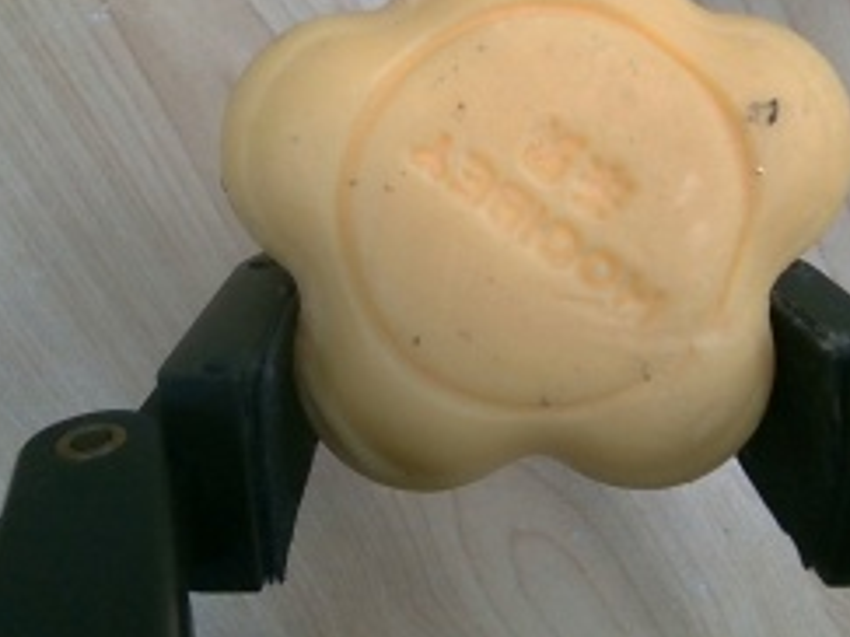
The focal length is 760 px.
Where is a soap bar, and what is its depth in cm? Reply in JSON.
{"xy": [540, 152], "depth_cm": 6.8}
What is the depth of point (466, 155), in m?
0.07
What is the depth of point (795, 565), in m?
0.15
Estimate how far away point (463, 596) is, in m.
0.14
